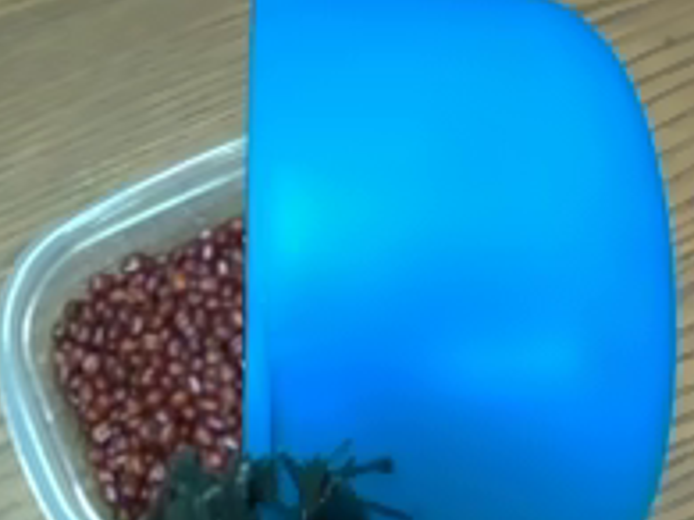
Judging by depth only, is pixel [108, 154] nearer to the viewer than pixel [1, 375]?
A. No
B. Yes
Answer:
A.
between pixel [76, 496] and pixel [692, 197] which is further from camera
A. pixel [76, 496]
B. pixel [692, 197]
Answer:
B.
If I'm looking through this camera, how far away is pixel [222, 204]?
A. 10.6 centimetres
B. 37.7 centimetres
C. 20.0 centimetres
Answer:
B.
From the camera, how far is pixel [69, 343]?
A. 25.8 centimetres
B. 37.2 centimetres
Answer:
B.
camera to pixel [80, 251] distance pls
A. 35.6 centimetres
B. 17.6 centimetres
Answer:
A.
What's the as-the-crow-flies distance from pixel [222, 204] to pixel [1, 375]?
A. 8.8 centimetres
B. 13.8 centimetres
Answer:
A.
